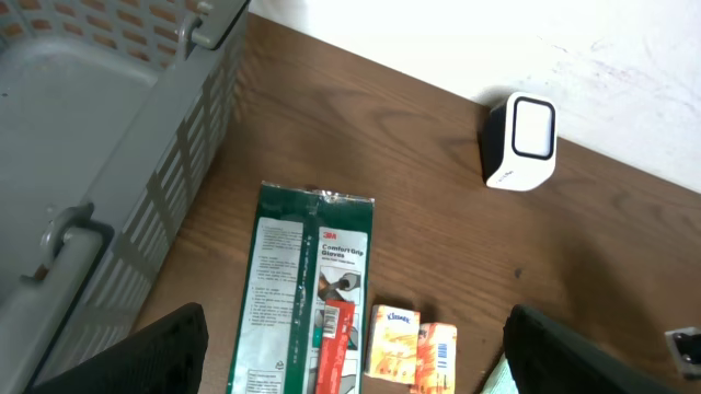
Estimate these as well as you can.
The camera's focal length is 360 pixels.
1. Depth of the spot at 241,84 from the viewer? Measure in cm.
~47.3cm
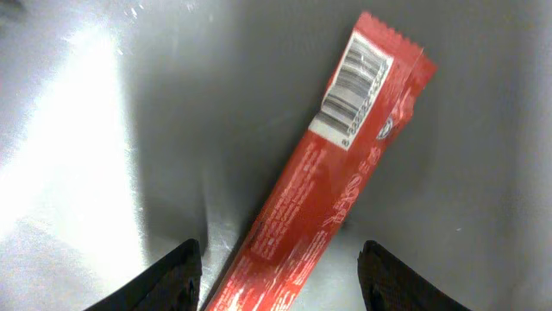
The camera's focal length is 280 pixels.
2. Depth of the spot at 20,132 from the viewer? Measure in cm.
~8.6cm
